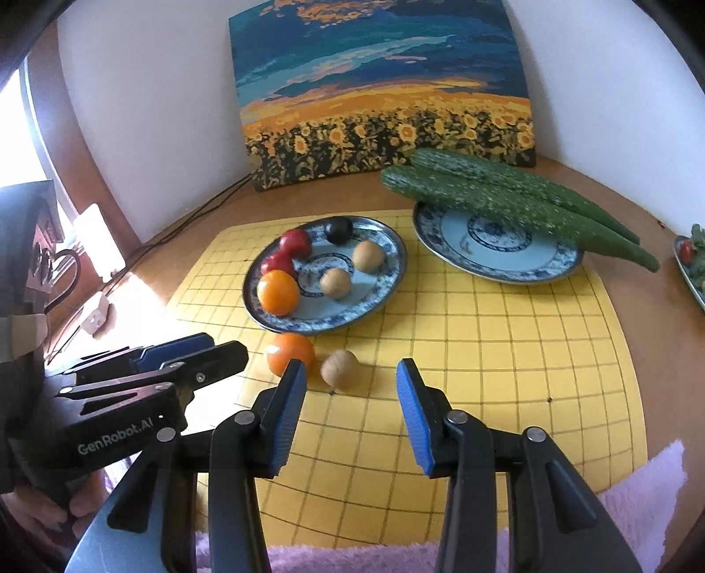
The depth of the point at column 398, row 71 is 30.4 centimeters.
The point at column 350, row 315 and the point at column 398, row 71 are 38.0 centimeters apart.
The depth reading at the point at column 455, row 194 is 21.9 centimeters.
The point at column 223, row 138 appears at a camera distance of 43.0 centimeters.
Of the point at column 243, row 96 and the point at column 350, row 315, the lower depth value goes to the point at column 350, row 315.
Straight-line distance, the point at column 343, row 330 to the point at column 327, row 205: 20.7 centimeters.
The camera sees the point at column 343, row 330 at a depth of 19.9 centimeters.
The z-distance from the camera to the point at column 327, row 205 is 34.4 centimeters.
